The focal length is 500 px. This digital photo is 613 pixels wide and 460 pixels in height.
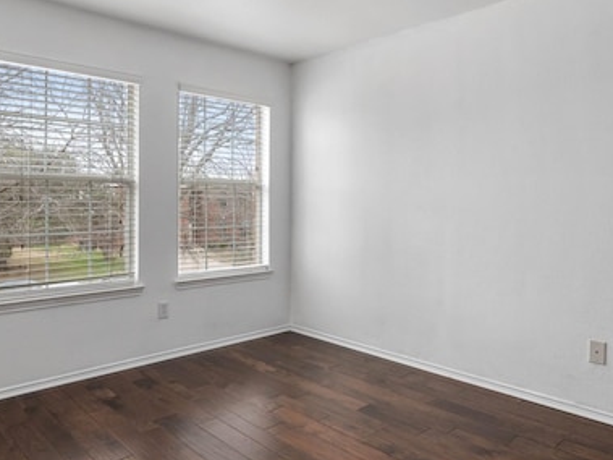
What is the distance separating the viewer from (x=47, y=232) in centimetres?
316

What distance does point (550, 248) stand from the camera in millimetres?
3013

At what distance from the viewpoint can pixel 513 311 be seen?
3.18 m

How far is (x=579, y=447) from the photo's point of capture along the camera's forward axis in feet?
8.33

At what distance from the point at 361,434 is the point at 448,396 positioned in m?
0.79

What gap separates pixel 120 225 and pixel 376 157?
196cm

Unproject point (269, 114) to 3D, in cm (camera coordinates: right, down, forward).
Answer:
(-33, -103, 440)

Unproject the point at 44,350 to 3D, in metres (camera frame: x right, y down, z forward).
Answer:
(-1.65, 0.75, 3.17)

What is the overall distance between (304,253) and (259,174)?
810 millimetres

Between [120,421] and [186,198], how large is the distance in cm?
172

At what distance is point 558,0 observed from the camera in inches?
113

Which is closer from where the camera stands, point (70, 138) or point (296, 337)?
point (70, 138)

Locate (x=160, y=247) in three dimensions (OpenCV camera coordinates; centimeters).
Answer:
(-108, 12, 371)

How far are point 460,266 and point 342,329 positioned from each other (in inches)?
48.2

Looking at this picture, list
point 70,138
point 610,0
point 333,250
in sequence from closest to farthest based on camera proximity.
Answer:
point 610,0
point 70,138
point 333,250

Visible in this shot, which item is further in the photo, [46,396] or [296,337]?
[296,337]

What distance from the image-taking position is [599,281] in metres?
2.83

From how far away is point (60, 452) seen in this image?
239 cm

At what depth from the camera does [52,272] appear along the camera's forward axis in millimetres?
3199

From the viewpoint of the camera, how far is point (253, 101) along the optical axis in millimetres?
4250

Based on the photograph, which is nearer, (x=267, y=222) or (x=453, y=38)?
(x=453, y=38)

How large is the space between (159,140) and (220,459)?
7.35ft

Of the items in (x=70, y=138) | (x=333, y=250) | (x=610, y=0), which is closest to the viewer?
(x=610, y=0)
